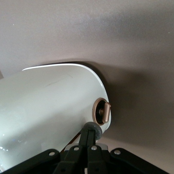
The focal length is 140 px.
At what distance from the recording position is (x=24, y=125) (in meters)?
0.137

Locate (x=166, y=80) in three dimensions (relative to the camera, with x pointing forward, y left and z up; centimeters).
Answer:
(16.6, -9.9, 0.8)

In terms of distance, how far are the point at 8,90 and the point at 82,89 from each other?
9.2 cm

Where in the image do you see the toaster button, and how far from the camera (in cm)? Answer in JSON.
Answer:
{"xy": [105, 113], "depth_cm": 19.6}

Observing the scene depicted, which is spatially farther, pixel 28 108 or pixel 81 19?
pixel 81 19

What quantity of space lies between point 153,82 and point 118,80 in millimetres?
52

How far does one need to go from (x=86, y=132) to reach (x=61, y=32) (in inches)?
6.67

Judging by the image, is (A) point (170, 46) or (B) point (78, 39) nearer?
(A) point (170, 46)

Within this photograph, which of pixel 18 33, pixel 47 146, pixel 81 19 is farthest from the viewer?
pixel 18 33

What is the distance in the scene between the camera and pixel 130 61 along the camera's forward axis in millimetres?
185

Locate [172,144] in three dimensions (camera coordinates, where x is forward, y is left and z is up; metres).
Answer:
(0.198, -0.129, -0.087)

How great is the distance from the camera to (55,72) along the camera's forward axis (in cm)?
20.9

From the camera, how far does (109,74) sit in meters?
0.214

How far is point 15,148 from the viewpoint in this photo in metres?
0.130

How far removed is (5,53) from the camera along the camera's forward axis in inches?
15.09

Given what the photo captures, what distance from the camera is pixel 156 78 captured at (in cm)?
17.3

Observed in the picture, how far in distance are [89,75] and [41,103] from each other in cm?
8.0

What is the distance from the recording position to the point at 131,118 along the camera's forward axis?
22.4 centimetres
